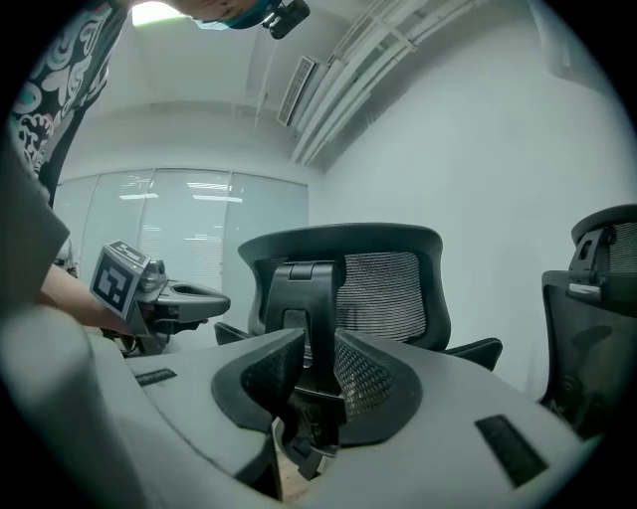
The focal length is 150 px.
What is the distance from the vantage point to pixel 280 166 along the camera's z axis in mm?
2009

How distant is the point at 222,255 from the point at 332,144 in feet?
7.51

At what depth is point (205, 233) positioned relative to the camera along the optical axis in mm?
1510

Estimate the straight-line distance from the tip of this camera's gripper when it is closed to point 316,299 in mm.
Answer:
21

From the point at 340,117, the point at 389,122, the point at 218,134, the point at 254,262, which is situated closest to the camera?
the point at 254,262

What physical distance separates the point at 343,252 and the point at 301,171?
2.39 meters

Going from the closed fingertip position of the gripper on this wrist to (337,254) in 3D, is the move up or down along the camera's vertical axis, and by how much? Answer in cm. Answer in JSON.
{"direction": "up", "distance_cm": 5.2}

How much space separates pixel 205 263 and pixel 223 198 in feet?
2.72

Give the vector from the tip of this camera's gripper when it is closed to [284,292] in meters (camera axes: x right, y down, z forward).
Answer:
(-0.023, -0.019, 0.017)

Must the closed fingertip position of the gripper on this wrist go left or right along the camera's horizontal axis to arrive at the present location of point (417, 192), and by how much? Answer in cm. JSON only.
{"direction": "right", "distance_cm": 74.9}

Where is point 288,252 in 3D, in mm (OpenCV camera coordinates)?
(-32, 0, 154)

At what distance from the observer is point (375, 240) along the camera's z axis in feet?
0.43

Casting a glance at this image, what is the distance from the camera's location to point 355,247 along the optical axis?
136 mm

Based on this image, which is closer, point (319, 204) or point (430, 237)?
point (430, 237)

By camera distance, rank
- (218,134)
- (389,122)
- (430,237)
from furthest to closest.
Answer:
(218,134) → (389,122) → (430,237)

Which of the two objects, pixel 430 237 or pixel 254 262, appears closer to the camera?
pixel 430 237

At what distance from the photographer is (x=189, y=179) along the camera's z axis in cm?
144.7

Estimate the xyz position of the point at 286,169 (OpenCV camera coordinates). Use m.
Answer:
(-0.486, -1.237, 2.047)

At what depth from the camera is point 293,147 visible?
2.12 meters

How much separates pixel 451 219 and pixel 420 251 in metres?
0.98

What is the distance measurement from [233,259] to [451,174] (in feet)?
7.06

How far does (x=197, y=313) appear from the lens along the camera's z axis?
161 mm

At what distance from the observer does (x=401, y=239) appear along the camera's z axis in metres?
0.13

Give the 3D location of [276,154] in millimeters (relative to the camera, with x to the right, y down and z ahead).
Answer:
(-643, -1480, 1993)

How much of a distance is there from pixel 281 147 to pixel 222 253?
1.79 meters

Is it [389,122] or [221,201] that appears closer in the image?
[389,122]

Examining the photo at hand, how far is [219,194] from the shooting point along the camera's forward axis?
5.301ft
